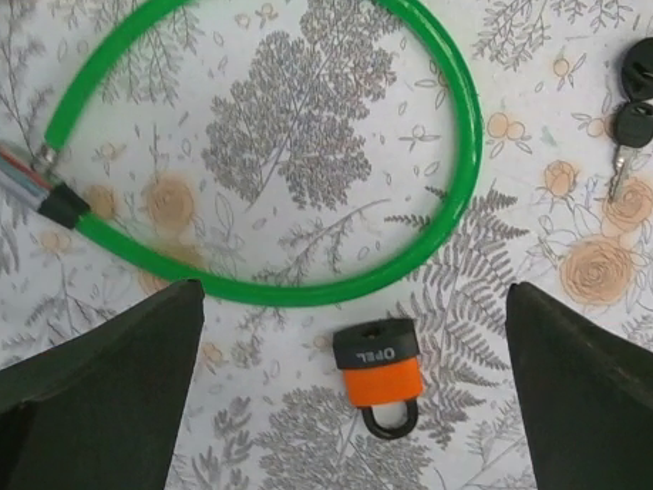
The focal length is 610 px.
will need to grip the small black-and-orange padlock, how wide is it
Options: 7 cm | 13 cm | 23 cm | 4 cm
4 cm
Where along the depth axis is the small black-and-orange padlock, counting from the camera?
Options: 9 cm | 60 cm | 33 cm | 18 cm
33 cm
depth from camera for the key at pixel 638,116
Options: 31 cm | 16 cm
31 cm
